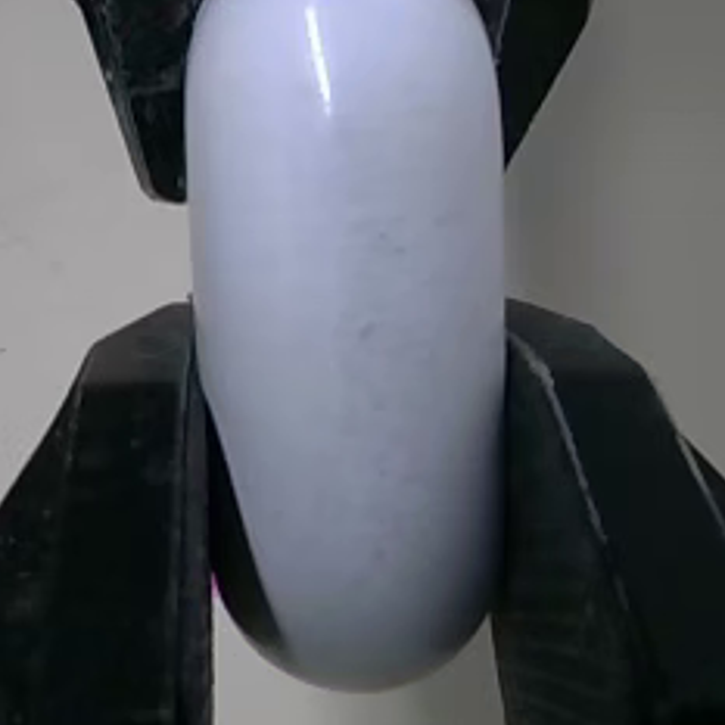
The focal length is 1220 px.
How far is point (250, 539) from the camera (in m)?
0.075
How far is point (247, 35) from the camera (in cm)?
7.4
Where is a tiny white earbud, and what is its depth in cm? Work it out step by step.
Pixel: (343, 101)
Endpoints: (197, 306), (502, 306)
Size in the image = 502 - 197 = 305 px
Actual size ≈ 1.9 cm
Depth = focal length * actual size / size in the image = 1220 * 1.9 / 305 = 7.6 cm
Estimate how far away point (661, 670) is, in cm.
6.0
